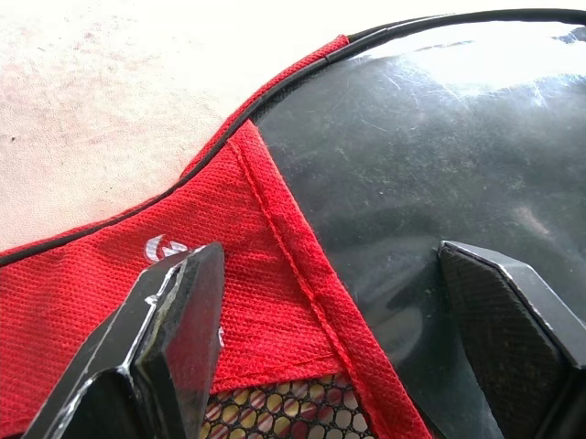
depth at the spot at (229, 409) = 3.6 in
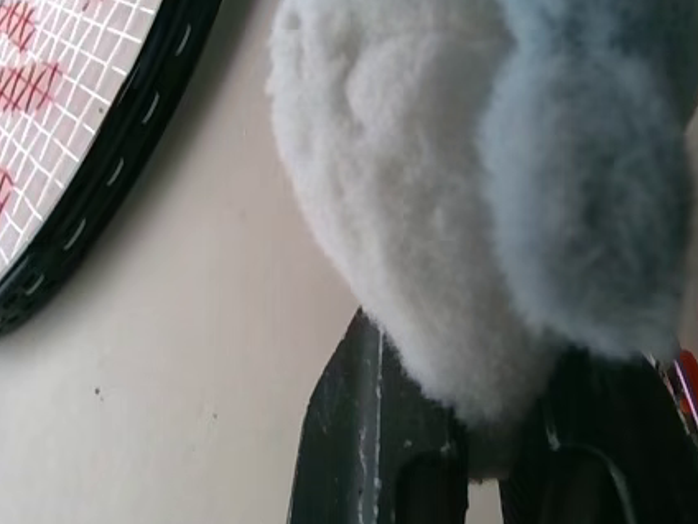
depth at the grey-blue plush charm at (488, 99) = 2.2 in
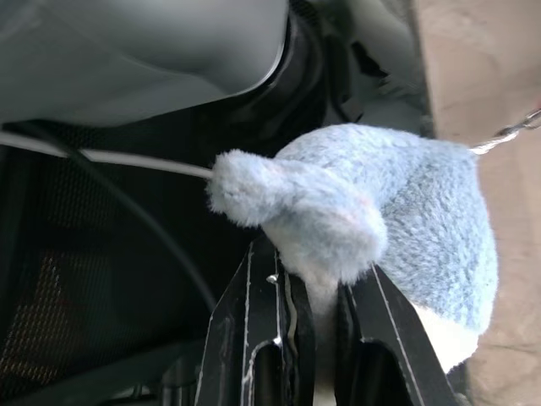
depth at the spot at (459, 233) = 3.3 in
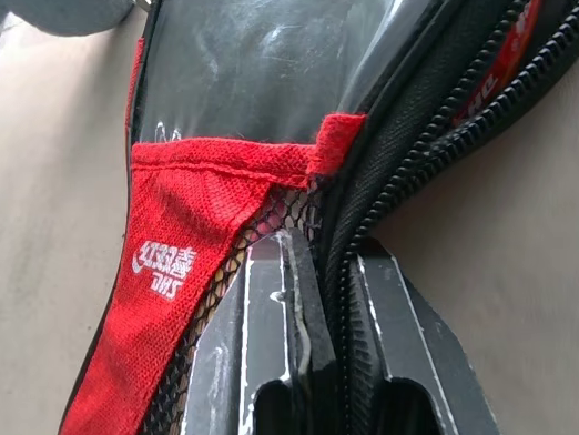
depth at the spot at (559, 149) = 3.3 in
